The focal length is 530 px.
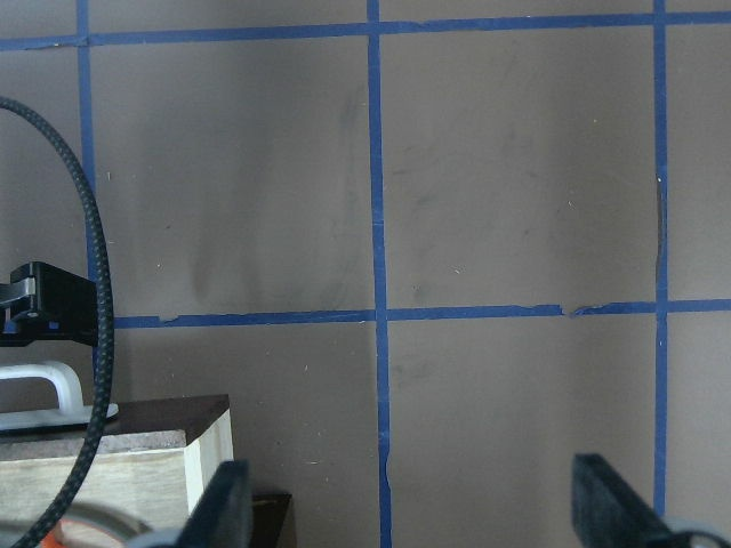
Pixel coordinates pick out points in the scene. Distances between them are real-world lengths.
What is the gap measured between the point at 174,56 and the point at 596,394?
0.455 metres

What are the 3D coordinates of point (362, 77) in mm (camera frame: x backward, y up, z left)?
(-438, 164, 4)

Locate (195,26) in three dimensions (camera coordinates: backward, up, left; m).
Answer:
(-0.436, 0.206, 0.141)

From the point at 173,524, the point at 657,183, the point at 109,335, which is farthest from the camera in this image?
the point at 657,183

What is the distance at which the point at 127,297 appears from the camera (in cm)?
45.2

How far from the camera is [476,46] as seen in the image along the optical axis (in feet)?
1.427

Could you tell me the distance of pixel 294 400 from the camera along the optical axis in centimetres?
45.6

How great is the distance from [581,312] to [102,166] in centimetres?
42.3

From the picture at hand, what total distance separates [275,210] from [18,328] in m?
0.212

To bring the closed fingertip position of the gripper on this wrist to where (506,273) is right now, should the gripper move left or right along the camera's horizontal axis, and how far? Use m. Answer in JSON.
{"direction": "right", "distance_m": 0.105}

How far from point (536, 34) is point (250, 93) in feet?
0.786

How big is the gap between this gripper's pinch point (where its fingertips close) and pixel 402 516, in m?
0.338

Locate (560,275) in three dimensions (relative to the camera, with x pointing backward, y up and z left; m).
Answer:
(-0.447, 0.000, -0.163)

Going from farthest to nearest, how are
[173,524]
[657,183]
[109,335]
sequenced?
[657,183]
[173,524]
[109,335]

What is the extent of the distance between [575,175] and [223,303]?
0.314 meters

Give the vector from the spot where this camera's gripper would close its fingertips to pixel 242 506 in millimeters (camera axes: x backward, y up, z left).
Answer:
(23, -2, 44)

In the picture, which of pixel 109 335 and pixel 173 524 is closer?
pixel 109 335

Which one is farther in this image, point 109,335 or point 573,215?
point 573,215

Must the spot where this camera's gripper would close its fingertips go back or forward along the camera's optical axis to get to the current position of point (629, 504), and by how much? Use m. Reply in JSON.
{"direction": "back", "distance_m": 0.044}

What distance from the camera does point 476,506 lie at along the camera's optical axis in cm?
46.0

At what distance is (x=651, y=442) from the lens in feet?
1.492

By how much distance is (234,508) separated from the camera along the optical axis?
5.08 inches

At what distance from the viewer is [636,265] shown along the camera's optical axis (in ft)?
1.461

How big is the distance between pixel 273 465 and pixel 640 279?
13.81 inches

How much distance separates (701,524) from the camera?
458mm

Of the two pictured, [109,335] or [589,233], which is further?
[589,233]

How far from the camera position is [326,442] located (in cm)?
45.8
